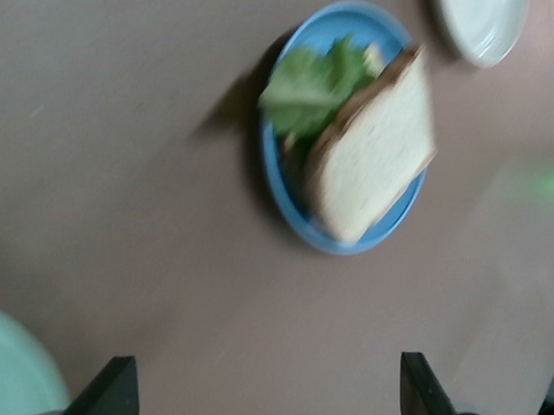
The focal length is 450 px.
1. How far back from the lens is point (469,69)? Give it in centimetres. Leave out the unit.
51.7
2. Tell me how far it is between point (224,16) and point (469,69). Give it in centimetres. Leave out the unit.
34.4
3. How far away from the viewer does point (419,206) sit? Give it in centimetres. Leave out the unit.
47.6
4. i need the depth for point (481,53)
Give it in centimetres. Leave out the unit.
50.9
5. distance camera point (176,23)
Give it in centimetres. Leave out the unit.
28.3
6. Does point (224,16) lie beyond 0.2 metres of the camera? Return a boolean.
True
